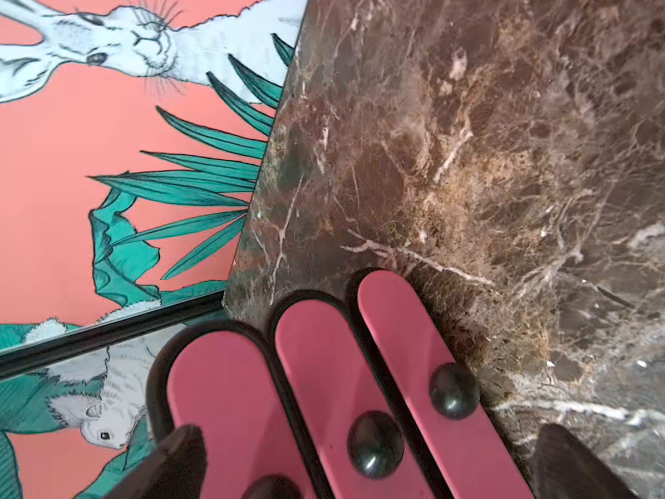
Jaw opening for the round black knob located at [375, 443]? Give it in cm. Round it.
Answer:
Approximately 3 centimeters.
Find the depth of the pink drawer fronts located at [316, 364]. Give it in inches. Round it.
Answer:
Approximately 9 inches.
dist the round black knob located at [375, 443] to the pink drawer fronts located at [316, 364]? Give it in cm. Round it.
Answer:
Approximately 5 centimeters.
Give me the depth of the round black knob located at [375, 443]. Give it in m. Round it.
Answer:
Approximately 0.19 meters.
